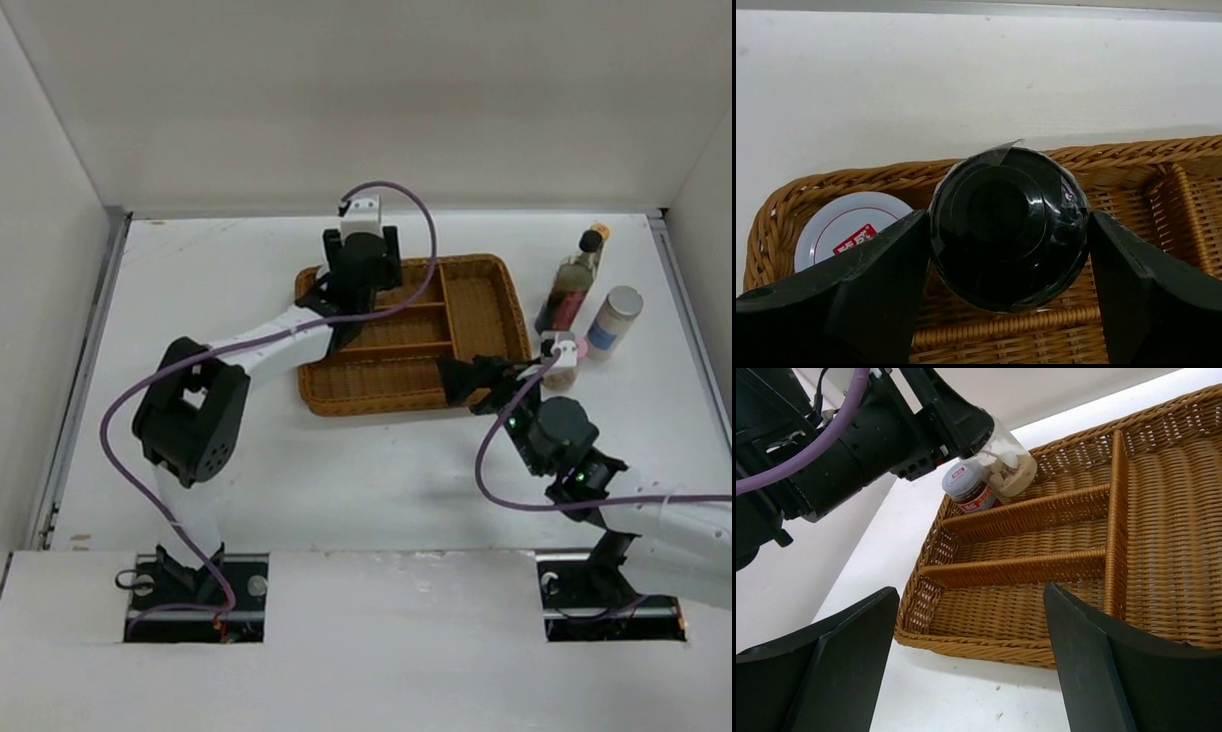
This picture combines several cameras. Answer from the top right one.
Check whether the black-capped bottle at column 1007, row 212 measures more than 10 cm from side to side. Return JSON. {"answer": false}
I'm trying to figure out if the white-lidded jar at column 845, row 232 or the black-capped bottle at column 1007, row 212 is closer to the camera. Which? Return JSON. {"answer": "black-capped bottle"}
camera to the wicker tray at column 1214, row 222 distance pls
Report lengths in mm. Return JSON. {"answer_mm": 324}
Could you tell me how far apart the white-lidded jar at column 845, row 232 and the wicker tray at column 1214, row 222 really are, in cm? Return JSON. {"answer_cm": 27.6}
